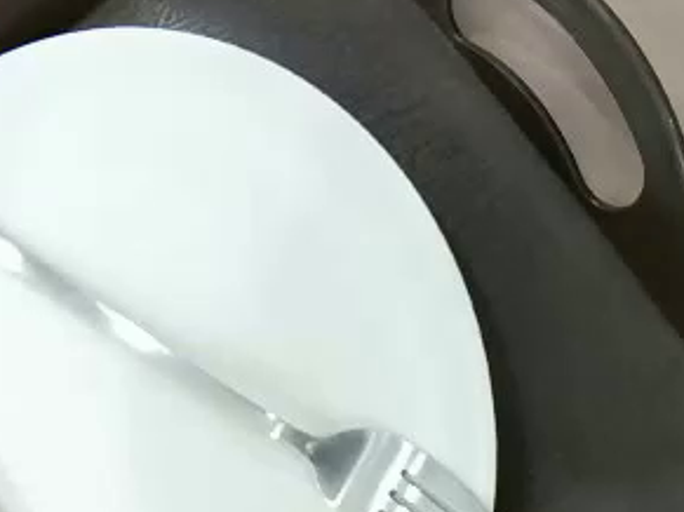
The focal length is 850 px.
the surface at (252, 125)–the surface at (548, 247) distance: 9.1 cm.
the surface at (600, 473) depth value: 22.3 cm.
the surface at (548, 247) z distance from camera: 23.9 cm.
camera range to the surface at (666, 59): 24.2 cm.
the surface at (548, 111) to the surface at (52, 245) dist: 15.6 cm.
the surface at (548, 111) observed depth: 24.3 cm.
range to the surface at (52, 245): 25.8 cm.
the surface at (522, 257) camera distance: 24.0 cm.
